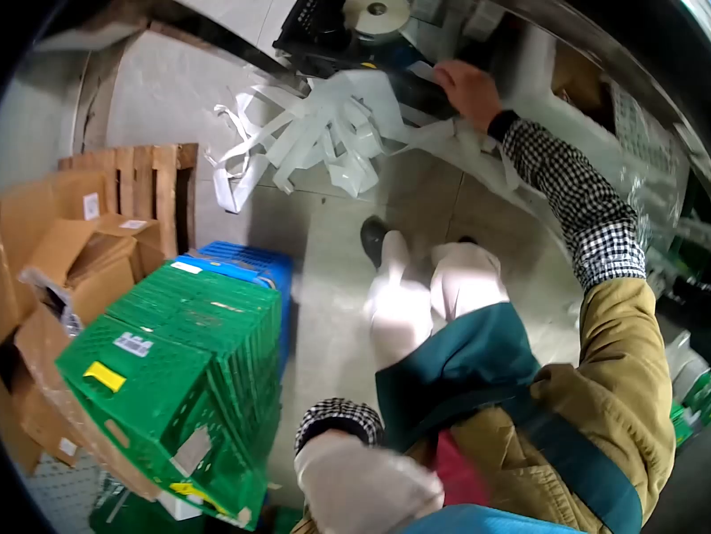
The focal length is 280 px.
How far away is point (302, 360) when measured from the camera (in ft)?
4.025

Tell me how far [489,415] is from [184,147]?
43.37 inches

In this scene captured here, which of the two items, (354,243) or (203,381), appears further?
(354,243)

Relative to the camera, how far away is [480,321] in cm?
46.4

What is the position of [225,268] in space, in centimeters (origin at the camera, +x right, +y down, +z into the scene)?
(-37.8, 0.4, 73.8)

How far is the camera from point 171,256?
0.886m

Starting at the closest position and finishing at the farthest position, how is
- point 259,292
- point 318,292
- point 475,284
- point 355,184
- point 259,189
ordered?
1. point 475,284
2. point 259,292
3. point 355,184
4. point 259,189
5. point 318,292

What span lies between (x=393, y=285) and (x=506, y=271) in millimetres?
693

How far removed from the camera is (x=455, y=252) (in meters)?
0.549

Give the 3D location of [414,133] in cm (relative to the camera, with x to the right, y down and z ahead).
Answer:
(16.2, -38.6, 71.7)

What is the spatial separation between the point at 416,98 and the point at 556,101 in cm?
34.1

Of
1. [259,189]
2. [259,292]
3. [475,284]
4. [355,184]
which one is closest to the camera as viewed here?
[475,284]

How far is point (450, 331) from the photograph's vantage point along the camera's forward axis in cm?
46.6

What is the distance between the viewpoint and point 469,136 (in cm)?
75.6

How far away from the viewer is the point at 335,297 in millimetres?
1060

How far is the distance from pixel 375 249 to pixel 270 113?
59.1 cm

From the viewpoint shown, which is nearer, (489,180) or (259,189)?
(489,180)

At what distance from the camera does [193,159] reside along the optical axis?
2.769 ft

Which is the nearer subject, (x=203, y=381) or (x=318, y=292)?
(x=203, y=381)

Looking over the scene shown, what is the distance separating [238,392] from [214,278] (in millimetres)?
317

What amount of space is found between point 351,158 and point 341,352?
80.5 centimetres

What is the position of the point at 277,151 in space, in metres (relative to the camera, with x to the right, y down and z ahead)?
(-0.262, -0.374, 0.819)

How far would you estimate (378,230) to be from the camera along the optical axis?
0.894 metres
